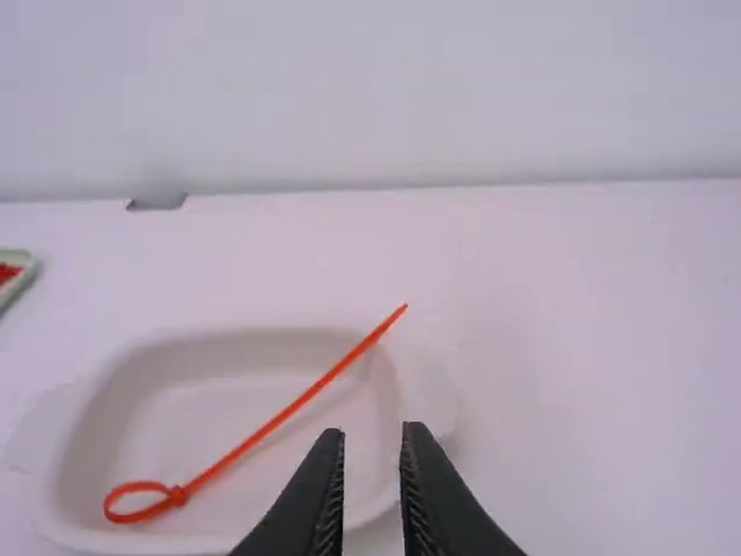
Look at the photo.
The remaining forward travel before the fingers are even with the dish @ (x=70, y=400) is 13.1 cm.
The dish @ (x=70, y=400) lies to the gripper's left.
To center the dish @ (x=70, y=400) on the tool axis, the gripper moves 17.4 cm left and 9.9 cm down.
